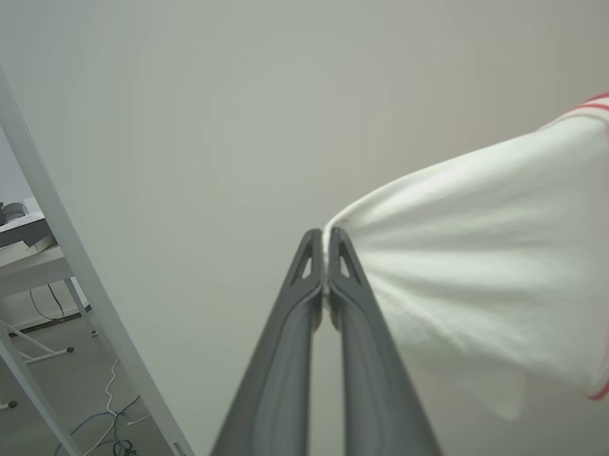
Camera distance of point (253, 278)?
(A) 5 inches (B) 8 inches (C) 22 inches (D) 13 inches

(D) 13 inches

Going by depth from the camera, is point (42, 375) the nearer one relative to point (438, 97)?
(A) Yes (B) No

(B) No

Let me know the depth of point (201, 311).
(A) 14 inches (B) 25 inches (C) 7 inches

(A) 14 inches

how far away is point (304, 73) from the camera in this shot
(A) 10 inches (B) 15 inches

(A) 10 inches

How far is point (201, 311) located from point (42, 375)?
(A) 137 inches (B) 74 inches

(B) 74 inches

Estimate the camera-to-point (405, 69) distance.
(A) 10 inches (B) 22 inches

(A) 10 inches

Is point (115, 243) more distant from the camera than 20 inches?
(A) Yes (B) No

(B) No

